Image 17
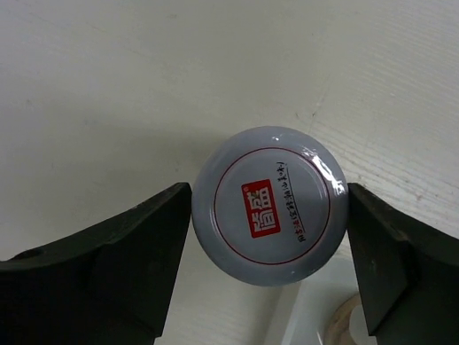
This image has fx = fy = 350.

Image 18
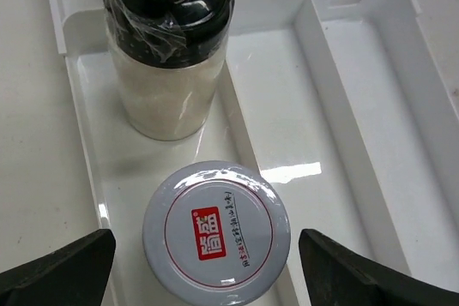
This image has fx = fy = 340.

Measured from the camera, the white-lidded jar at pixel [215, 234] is 0.135 meters away.
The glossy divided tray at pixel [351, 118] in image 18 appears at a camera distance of 0.240 meters.
